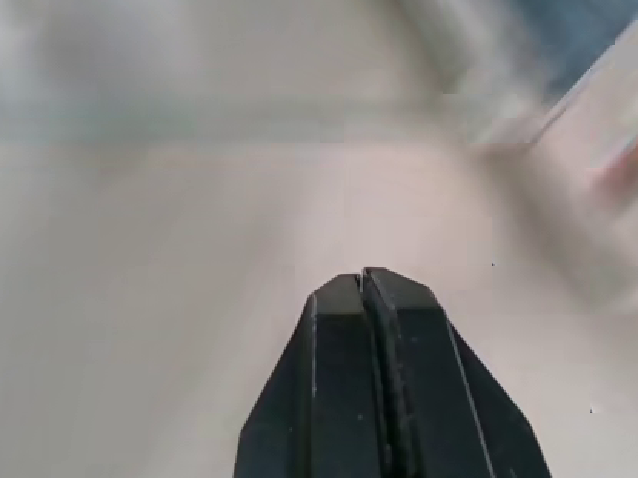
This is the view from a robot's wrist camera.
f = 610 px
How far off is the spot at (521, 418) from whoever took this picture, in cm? 6.4cm
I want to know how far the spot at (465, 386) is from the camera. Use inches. 2.6in
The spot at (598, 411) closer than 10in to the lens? yes
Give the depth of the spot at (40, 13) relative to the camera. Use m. 0.190m
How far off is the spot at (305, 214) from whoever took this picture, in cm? 17.7cm
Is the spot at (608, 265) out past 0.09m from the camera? yes
